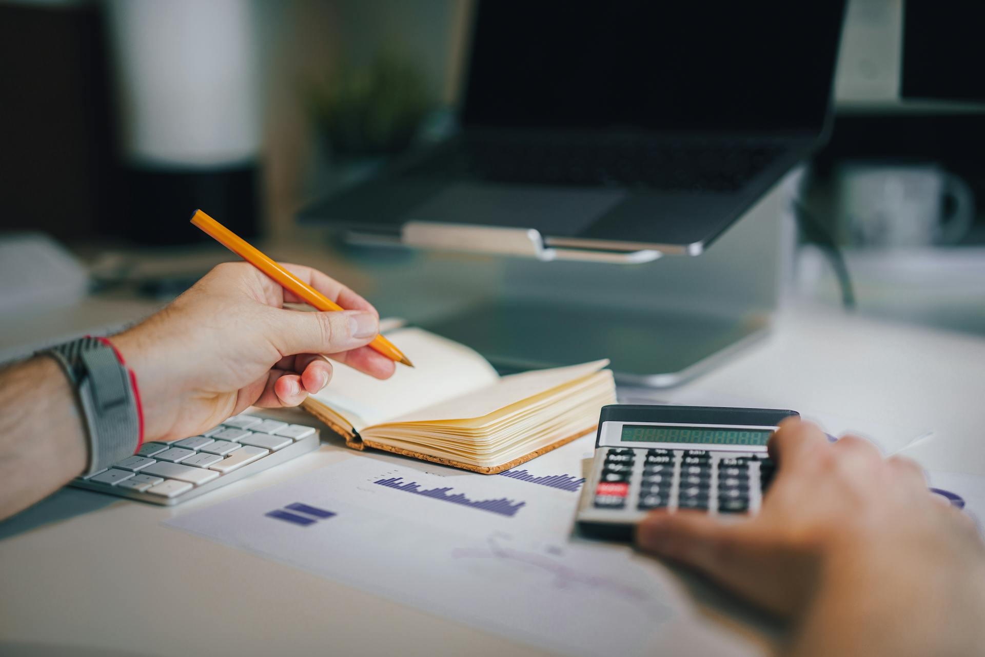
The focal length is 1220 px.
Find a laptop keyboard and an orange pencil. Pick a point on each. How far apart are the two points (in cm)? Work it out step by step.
Laptop keyboard: at (604, 162), depth ≈ 94.5 cm
Orange pencil: at (283, 277), depth ≈ 71.6 cm
Offset across the image ≈ 23.0 cm
Depth offset = 94.5 - 71.6 = 22.9 cm
Distance = √(offset across the image² + depth offset²) = √(23.0² + 22.9²) = 32.5 cm
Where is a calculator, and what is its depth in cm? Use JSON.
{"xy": [676, 463], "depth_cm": 62.3}
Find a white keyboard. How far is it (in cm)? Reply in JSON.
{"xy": [203, 460], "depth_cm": 66.7}
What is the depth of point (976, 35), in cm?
87.5
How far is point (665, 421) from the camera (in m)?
0.668
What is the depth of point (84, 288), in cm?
112.3
